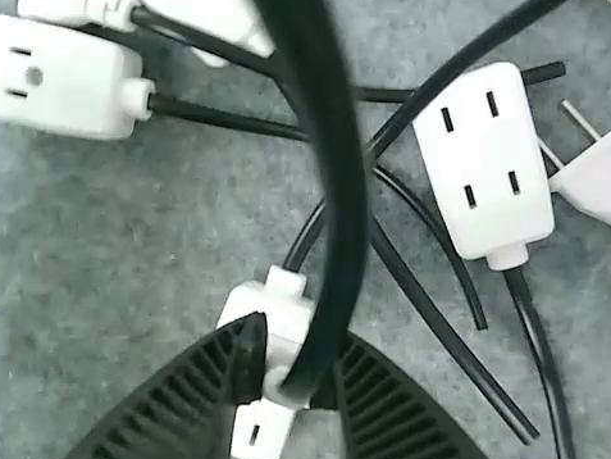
Input: Depth reading at the point at 242,348, in cm? Roughly is fine.
Output: 11 cm
Input: What's the depth of the point at 441,180 in this frame, in cm? Roughly is fine.
Output: 16 cm
Input: How far off is the point at 483,169 from whoever took this picture, in cm? Roughly is fine.
Output: 15 cm
Input: Guess how far the point at 492,198 is from the lens. Report lengths in cm. Roughly is fine.
Output: 16 cm
Input: Estimate the distance between the camera and the point at 502,221. Report lengths in cm. Roughly is fine.
Output: 16 cm
Input: What's the range from the camera to the point at 566,136, in cm? Roughly is fine.
Output: 17 cm
Input: What's the depth of the point at 487,137 in this frame, in cm? Roughly is fine.
Output: 15 cm
